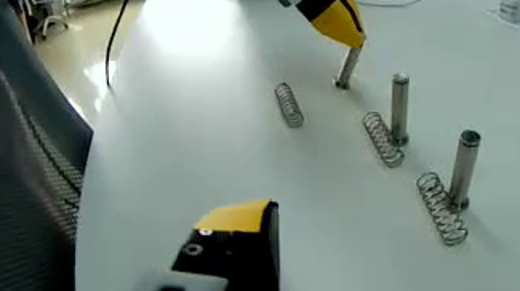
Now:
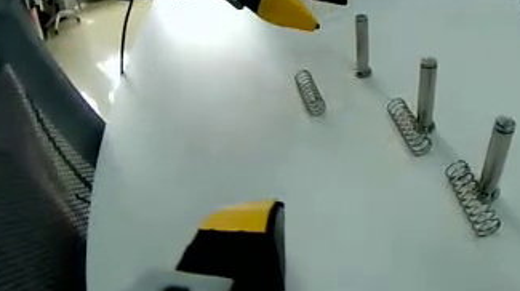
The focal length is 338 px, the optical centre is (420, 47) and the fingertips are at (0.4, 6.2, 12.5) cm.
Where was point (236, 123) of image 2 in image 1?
[218, 133]
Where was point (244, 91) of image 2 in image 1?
[226, 102]
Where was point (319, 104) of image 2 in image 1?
[297, 117]
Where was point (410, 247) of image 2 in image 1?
[382, 254]
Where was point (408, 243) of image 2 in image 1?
[380, 251]
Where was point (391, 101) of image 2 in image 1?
[366, 115]
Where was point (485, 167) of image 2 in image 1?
[454, 178]
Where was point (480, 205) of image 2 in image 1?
[449, 215]
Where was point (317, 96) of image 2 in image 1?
[296, 109]
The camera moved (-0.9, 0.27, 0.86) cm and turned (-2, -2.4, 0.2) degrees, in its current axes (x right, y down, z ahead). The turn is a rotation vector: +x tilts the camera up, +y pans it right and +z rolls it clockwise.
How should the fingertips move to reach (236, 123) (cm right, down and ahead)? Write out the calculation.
Same point in image 1: (218, 133)
Lens distortion: too large to triangulate
Estimated depth ≈ 23.5 cm
Right of the camera ≈ -14.6 cm
Down from the camera ≈ 6.1 cm
Offset = (right, down, depth) - fingertips = (-14.6, 6.1, 23.5) - (0.4, 6.2, 12.5) = (-15.0, -0.1, 11.0) cm
If I closed now, would that point be between the fingertips? no
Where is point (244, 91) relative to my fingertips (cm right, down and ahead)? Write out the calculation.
Same point in image 1: (226, 102)
Lens distortion: too large to triangulate
Estimated depth ≈ 27.5 cm
Right of the camera ≈ -16.0 cm
Down from the camera ≈ 4.0 cm
Offset = (right, down, depth) - fingertips = (-16.0, 4.0, 27.5) - (0.4, 6.2, 12.5) = (-16.4, -2.2, 15.0) cm
If I closed now, would that point be between the fingertips? no
